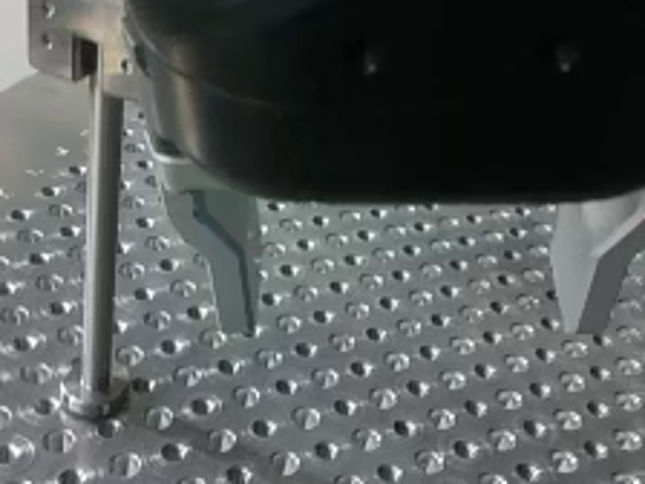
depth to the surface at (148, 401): 267 millimeters.
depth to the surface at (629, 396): 308 millimeters.
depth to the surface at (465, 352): 316 millimeters.
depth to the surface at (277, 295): 321 millimeters.
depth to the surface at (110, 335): 251 millimeters.
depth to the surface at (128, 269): 321 millimeters.
